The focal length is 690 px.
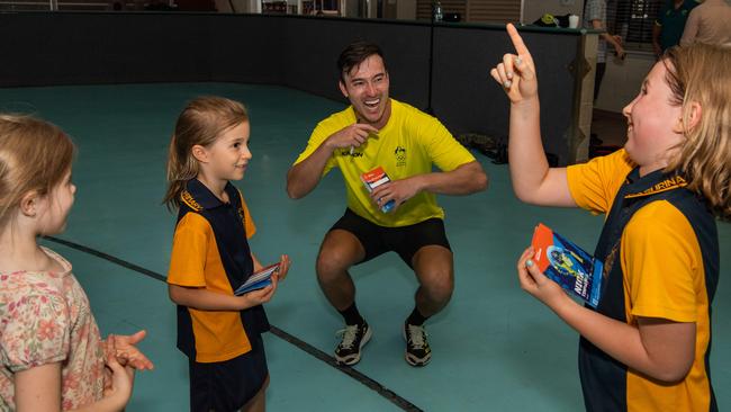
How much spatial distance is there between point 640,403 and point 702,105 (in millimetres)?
689

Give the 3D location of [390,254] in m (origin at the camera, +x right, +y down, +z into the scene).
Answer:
(0.17, 0.33, 4.61)

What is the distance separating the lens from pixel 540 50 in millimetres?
7016

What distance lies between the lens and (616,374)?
1638mm

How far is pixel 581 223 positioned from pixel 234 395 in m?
3.60

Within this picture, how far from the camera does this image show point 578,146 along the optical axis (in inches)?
264

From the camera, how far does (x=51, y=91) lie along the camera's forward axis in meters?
11.9

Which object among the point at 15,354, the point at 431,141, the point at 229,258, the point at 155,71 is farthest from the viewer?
the point at 155,71

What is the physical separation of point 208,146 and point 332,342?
1.51m

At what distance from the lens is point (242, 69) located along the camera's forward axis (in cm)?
1351

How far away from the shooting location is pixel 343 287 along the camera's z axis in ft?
10.9

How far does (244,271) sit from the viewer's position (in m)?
2.38

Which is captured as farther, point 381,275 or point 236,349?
point 381,275

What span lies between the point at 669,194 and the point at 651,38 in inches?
365

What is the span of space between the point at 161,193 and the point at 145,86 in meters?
7.56

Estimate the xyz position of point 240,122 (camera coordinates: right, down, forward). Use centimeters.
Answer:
(-42, -28, 231)

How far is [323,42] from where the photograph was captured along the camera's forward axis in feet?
37.9

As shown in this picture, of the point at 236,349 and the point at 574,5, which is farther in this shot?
the point at 574,5

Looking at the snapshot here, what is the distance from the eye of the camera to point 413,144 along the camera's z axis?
132 inches

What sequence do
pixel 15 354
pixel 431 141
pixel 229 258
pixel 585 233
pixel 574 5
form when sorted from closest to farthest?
pixel 15 354, pixel 229 258, pixel 431 141, pixel 585 233, pixel 574 5

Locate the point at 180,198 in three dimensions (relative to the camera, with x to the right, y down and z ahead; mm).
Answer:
(-605, -24, 2268)

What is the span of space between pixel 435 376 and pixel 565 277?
1.65m
